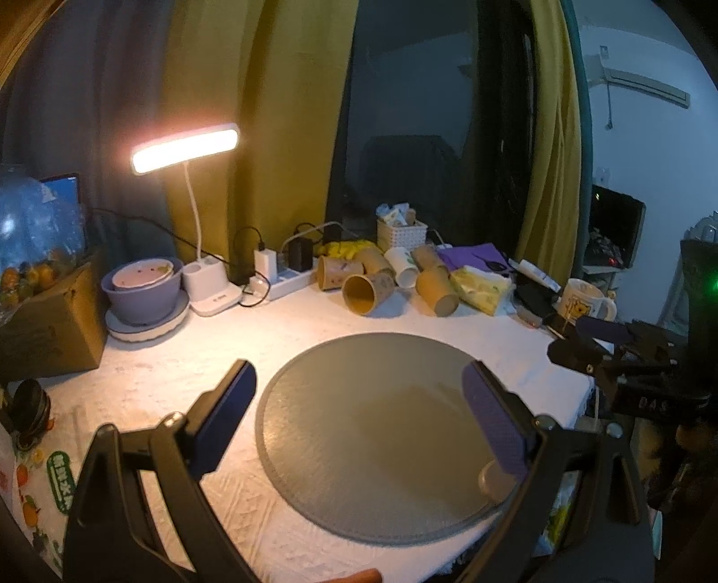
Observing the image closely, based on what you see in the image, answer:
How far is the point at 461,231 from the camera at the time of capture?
1.194 m

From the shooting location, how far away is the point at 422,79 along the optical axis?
0.699 m

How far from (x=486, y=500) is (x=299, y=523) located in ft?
0.567

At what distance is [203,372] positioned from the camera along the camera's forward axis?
318mm

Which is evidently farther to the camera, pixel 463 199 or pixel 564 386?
pixel 463 199

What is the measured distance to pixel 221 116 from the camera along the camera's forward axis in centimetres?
36.1

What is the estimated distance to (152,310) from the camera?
1.162 ft

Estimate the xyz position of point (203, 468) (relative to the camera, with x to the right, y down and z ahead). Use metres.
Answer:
(-0.049, 0.057, 0.063)

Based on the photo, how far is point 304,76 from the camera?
408 millimetres

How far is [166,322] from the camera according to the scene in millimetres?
372

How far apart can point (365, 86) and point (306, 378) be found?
70.2cm

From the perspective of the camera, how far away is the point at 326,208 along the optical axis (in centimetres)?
65.1

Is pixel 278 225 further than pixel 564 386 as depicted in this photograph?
Yes

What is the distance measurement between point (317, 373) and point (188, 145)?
0.351 metres

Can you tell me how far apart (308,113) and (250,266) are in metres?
0.338

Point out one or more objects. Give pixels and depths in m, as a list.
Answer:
- round grey mat (382, 426): 0.272 m

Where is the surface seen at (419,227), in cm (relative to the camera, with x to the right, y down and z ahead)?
(14.9, -15.1, 64.0)

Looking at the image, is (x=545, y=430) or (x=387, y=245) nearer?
(x=545, y=430)
